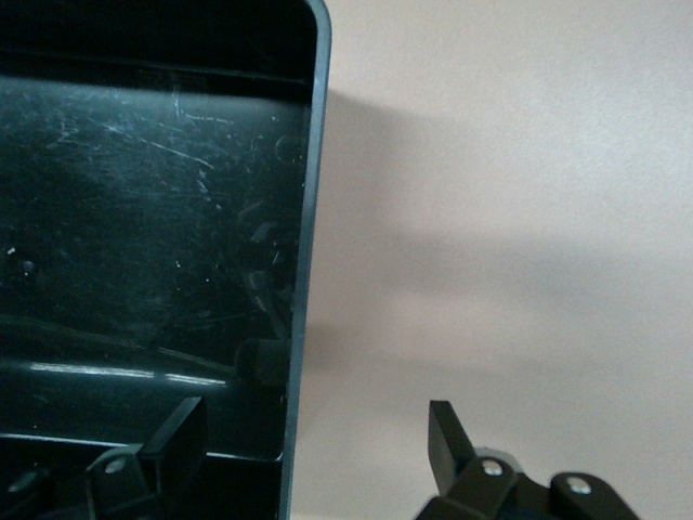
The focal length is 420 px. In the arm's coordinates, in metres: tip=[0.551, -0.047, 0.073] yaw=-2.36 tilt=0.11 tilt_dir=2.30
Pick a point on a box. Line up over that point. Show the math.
Box: at (162, 121)
Going straight down, the gripper lands at: (329, 336)
Gap right in the picture ≈ -0.081 m
Gap up in the picture ≈ 0.117 m
Picture right, in the arm's axes = (cos(yaw), sin(yaw)) = (cos(-2.36), sin(-2.36)) = (-0.710, -0.704)
Picture up, in the arm's axes = (-sin(yaw), cos(yaw)) = (0.704, -0.710)
Move = gap right · picture right + gap up · picture up = -0.081 · (-0.710, -0.704) + 0.117 · (0.704, -0.710) = (0.140, -0.026) m
New position = tip + move = (0.551, -0.047) + (0.140, -0.026) = (0.691, -0.073) m
Length of the move = √(0.140² + (-0.026)²) = 0.142 m
Lined up before moving (within 0.02 m)? 0.142 ≥ 0.02, so no
